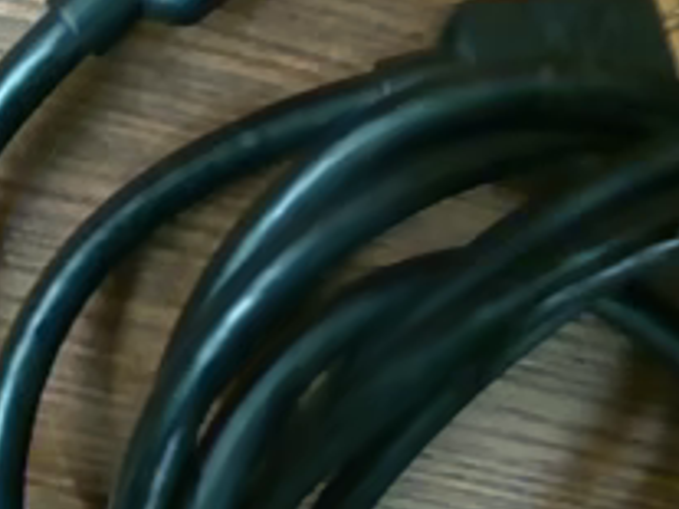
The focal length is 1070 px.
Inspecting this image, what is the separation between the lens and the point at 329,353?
0.100 meters

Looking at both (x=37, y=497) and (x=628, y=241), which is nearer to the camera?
(x=628, y=241)

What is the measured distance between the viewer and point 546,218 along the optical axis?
0.090m

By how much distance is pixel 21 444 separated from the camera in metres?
0.109

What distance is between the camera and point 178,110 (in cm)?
11.3

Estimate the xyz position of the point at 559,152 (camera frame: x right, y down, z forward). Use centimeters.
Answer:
(2.1, -1.0, 10.3)

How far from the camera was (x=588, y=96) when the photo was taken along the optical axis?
100mm

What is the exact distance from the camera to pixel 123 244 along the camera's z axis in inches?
4.23

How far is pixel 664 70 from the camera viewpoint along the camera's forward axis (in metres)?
0.106

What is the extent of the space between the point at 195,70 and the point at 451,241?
0.033 meters

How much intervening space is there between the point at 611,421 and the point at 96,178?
6.7cm

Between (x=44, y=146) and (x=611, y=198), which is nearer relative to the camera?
(x=611, y=198)

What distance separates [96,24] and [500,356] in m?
0.048

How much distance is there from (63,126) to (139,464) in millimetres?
37

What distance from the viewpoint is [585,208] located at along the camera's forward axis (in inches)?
3.50

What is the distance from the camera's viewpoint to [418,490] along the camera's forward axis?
5.14 inches

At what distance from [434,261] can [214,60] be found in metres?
0.034

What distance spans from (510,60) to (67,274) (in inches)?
1.91

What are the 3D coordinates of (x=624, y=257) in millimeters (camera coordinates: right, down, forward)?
(23, 0, 90)

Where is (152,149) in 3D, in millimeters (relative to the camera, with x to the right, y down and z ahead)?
(-20, -11, 114)
